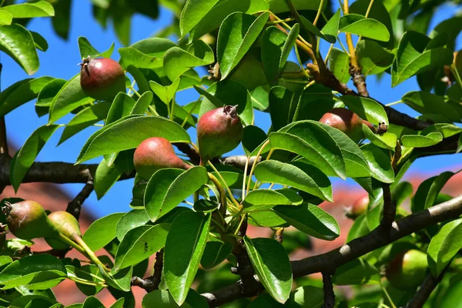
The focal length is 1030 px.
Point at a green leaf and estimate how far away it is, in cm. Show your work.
Pixel: (130, 135)
Edge pixels: (83, 145), (179, 125)
Apparent size = sqrt((179 - 83)^2 + (145 - 125)^2) = 98 px
Real size ≈ 6.2 cm
Distance = focal length * real size / apparent size = 1030 * 6.2 / 98 = 65.2 cm
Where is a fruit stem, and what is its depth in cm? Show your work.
Pixel: (255, 165)
Edge pixels: (242, 200), (268, 139)
Apparent size = sqrt((268 - 242)^2 + (200 - 139)^2) = 66 px
Real size ≈ 4.2 cm
Distance = focal length * real size / apparent size = 1030 * 4.2 / 66 = 65.5 cm
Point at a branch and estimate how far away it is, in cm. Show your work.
Pixel: (152, 279)
Edge pixels: (142, 288), (162, 249)
Apparent size = sqrt((162 - 142)^2 + (288 - 249)^2) = 44 px
Real size ≈ 3.1 cm
Distance = focal length * real size / apparent size = 1030 * 3.1 / 44 = 72.6 cm
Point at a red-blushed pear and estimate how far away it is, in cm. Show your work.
Pixel: (219, 132)
Edge pixels: (201, 164), (235, 105)
Apparent size = sqrt((235 - 201)^2 + (164 - 105)^2) = 68 px
Real size ≈ 4.3 cm
Distance = focal length * real size / apparent size = 1030 * 4.3 / 68 = 65.1 cm
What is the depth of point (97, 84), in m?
0.73
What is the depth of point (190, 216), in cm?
64.0
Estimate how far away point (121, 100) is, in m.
0.71
